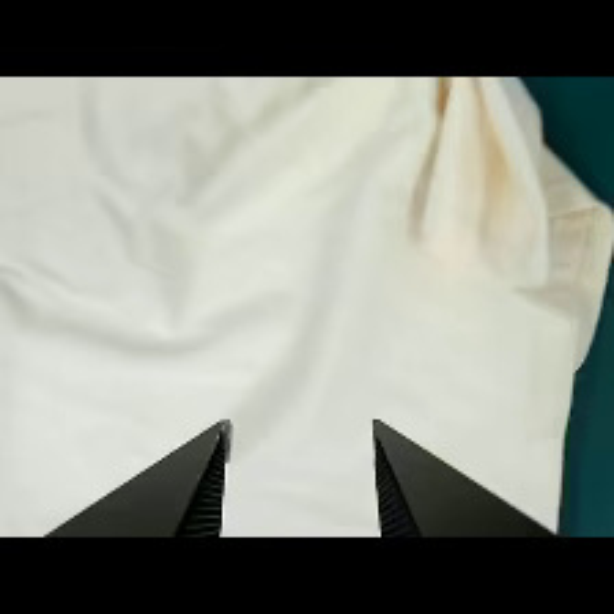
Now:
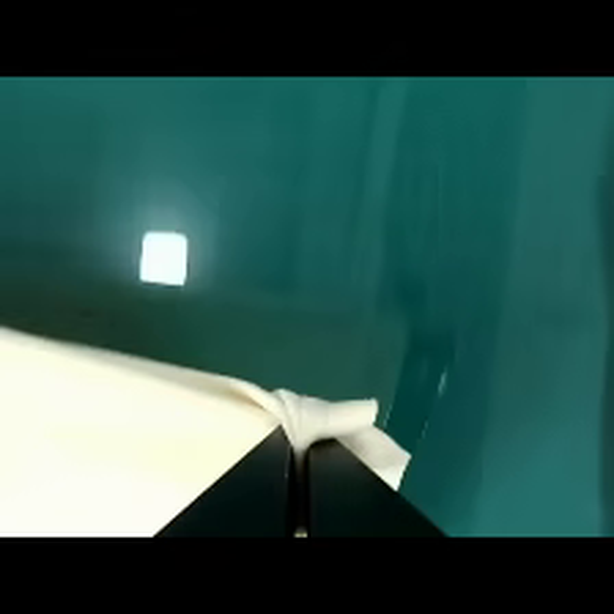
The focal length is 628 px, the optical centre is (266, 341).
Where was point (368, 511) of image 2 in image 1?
on the gripper
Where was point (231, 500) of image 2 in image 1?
on the gripper
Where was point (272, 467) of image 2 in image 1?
on the gripper
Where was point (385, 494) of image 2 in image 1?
on the gripper
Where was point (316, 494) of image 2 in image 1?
on the gripper
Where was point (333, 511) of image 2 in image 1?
on the gripper
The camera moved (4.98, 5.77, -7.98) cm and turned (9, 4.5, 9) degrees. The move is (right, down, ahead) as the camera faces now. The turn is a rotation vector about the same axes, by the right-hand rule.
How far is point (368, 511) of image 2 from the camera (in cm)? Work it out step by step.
Same point in image 1: it moves with the camera, so can't triangulate
Depth by eye ~ 11.4 cm
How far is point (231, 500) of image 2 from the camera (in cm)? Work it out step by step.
Same point in image 1: it moves with the camera, so can't triangulate
Depth by eye ~ 11.9 cm
